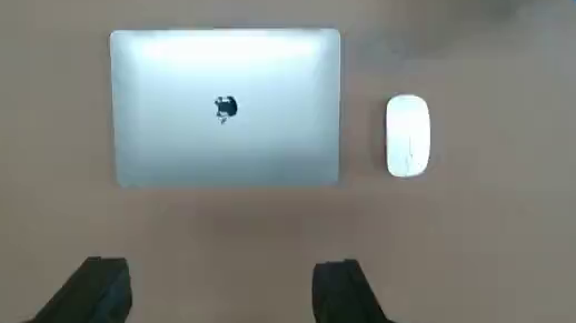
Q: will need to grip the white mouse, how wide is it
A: About 60mm
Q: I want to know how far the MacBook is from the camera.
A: About 579mm
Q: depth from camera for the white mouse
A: About 579mm
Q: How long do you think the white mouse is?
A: About 113mm
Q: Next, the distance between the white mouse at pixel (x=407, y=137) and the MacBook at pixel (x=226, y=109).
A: About 247mm
